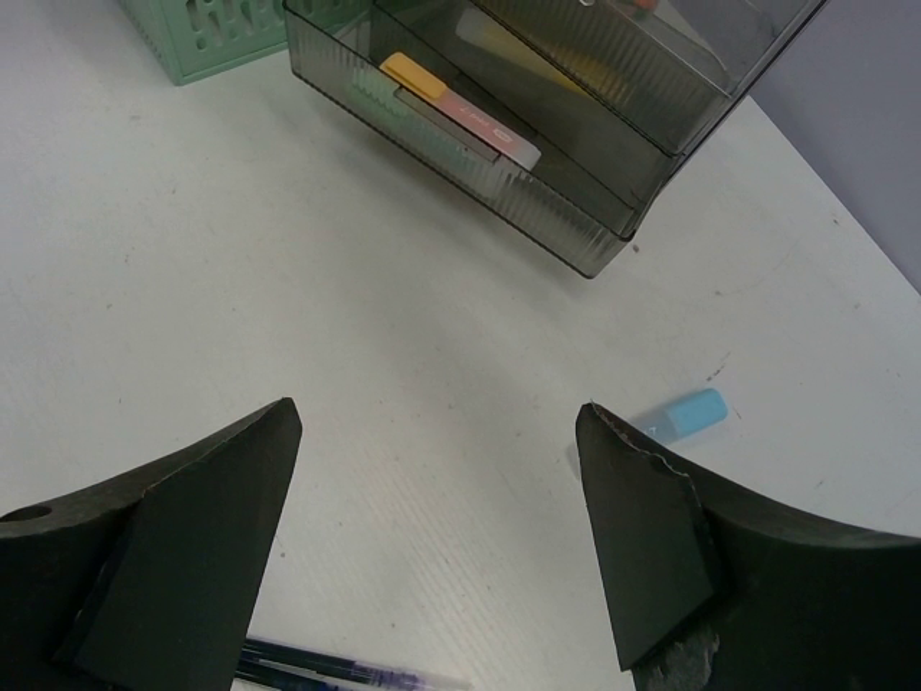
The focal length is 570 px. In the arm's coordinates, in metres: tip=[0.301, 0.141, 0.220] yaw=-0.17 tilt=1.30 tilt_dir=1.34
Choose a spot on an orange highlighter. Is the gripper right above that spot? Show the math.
Orange highlighter: at (487, 123)
Going straight down, the gripper lands at: (374, 514)
Gap right in the picture ≈ 0.048 m
Gap up in the picture ≈ 0.234 m
Picture right, in the arm's axes = (cos(yaw), sin(yaw)) = (cos(-0.17), sin(-0.17)) = (0.986, -0.169)
Picture up, in the arm's axes = (-sin(yaw), cos(yaw)) = (0.169, 0.986)
Move = gap right × picture right + gap up × picture up = 0.048 × (0.986, -0.169) + 0.234 × (0.169, 0.986) = (0.087, 0.223) m
Goal = tip + move = (0.301, 0.141) + (0.087, 0.223) = (0.388, 0.364) m
Length of the move = √(0.087² + 0.223²) = 0.239 m
Lined up (within 0.02 m)? 0.239 ≥ 0.02, so no
